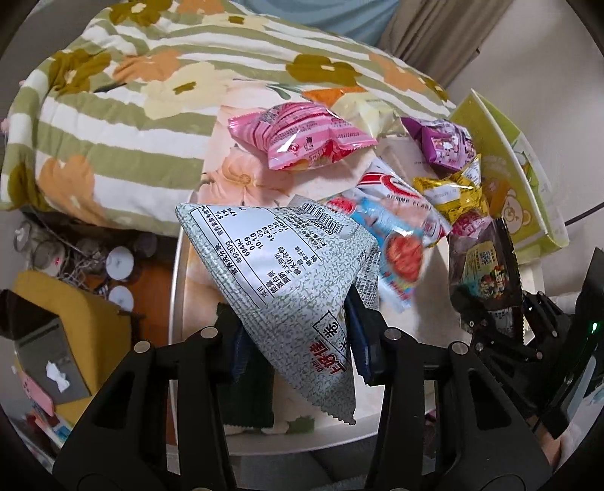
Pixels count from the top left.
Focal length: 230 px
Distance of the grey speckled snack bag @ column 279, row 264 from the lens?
Its depth is about 91 mm.
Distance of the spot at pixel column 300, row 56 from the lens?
Its depth is about 650 mm.
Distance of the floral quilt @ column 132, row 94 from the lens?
Its depth is about 426 mm.
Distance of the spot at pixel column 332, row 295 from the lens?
Its depth is about 94 mm.
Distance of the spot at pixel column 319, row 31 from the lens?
Its depth is about 789 mm.
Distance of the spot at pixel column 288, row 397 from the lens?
Its depth is about 150 mm.
